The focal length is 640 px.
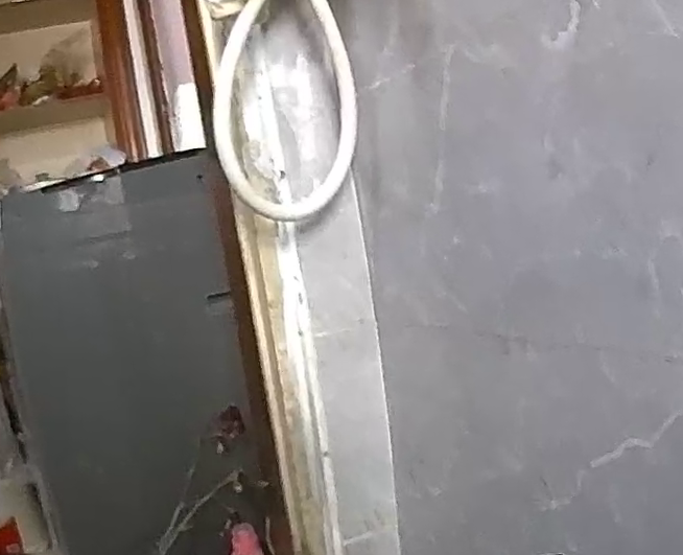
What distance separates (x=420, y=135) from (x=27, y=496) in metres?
1.362

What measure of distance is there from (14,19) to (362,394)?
69.35 inches

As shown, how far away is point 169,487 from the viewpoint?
109.2 cm

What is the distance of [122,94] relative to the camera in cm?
186.9

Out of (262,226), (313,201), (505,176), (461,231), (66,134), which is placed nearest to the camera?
(505,176)

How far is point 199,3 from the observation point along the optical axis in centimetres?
81.9

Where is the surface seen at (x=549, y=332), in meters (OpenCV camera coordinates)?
(0.191, 0.045, 0.563)

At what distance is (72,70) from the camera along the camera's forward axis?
6.238ft

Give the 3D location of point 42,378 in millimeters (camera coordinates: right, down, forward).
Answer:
(-510, 166, 1005)

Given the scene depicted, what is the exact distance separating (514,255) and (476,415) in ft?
0.622

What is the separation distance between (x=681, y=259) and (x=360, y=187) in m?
0.471

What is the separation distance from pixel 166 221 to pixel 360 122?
0.478 meters

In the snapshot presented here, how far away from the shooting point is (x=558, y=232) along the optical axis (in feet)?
1.760

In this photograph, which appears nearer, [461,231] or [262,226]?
[461,231]

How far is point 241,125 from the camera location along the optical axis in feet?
2.600

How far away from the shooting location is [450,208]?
66.7 cm

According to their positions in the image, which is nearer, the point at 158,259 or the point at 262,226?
the point at 262,226

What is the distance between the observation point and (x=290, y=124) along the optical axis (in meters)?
0.813

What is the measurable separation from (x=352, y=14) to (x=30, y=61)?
154.0 cm

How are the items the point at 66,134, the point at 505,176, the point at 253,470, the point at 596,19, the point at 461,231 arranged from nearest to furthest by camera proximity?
the point at 596,19
the point at 505,176
the point at 461,231
the point at 253,470
the point at 66,134

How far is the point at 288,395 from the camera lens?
824mm

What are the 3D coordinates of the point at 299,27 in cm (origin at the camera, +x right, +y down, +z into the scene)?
(-4.7, -33.6, 81.7)
